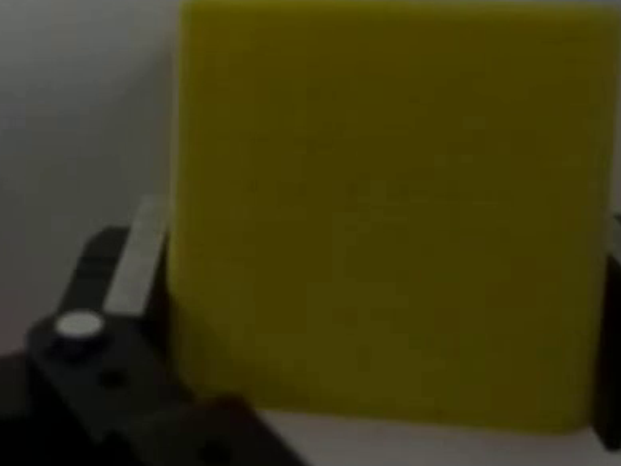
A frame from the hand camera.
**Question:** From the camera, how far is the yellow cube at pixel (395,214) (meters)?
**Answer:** 0.140m

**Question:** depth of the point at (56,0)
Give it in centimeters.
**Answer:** 23.3cm

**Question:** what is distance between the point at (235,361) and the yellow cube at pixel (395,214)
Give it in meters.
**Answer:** 0.028m

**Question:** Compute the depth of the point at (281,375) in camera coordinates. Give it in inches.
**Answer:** 5.7in

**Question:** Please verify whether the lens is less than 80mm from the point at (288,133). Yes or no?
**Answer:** No

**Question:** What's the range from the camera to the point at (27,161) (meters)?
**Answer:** 0.247m

